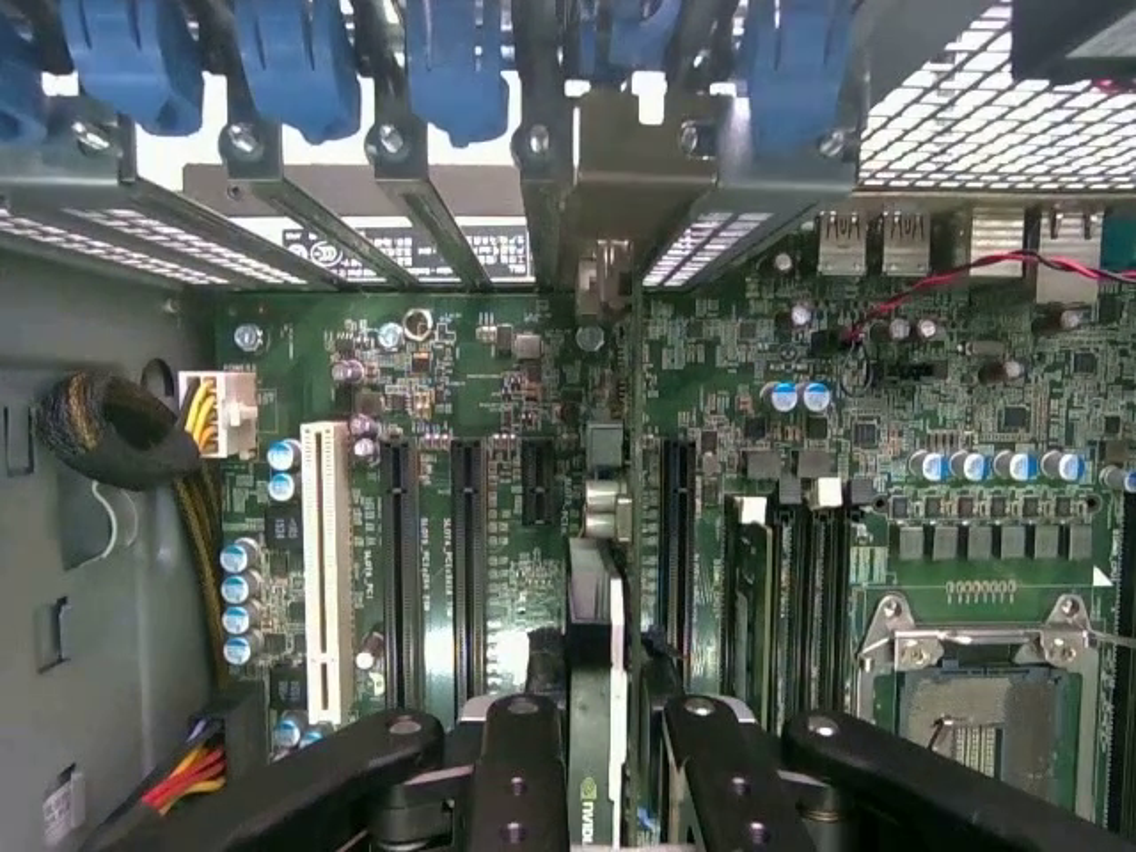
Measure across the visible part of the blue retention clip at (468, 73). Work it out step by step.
Actual size ≈ 1.1 cm
Edges: (407, 73), (501, 73)
Apparent size = 501 − 407 = 94 px
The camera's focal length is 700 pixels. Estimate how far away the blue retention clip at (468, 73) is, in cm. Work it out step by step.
Depth = focal length × actual size ÷ apparent size = 700 × 1.1 ÷ 94 = 8.2 cm
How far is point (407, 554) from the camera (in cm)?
20.7
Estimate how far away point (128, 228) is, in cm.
12.4
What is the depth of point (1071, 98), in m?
0.111
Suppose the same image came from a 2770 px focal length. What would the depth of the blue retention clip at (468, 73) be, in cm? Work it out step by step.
Depth = focal length × actual size ÷ apparent size = 2770 × 1.1 ÷ 94 = 32.4 cm
